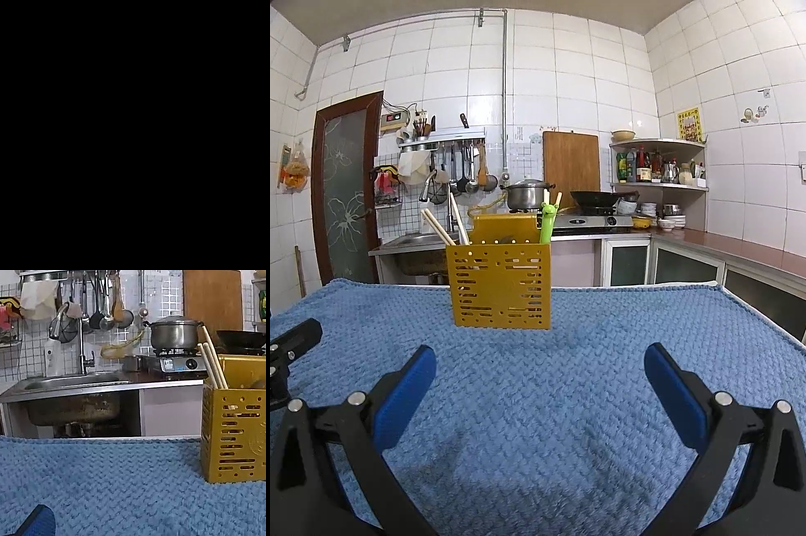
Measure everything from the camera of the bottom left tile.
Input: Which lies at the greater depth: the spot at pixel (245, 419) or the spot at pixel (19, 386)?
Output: The spot at pixel (19, 386).
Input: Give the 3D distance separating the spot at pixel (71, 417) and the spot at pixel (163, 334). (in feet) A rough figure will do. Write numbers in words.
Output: Two feet.
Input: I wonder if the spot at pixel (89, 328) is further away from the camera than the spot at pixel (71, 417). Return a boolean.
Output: True
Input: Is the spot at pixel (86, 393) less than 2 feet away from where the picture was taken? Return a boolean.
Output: False
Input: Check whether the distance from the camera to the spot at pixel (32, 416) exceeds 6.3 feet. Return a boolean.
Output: False
